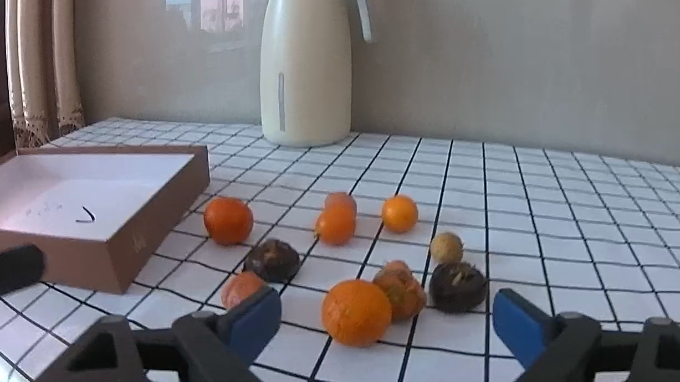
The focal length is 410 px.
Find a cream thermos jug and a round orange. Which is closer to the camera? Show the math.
Cream thermos jug: at (305, 38), depth: about 51.4 cm
Round orange: at (358, 313), depth: about 22.3 cm
Depths: 22.3 < 51.4
Closer: round orange
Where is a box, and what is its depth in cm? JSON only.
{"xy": [96, 208], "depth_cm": 36.8}
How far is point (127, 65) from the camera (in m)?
0.707
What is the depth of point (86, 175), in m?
0.427
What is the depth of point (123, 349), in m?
0.067
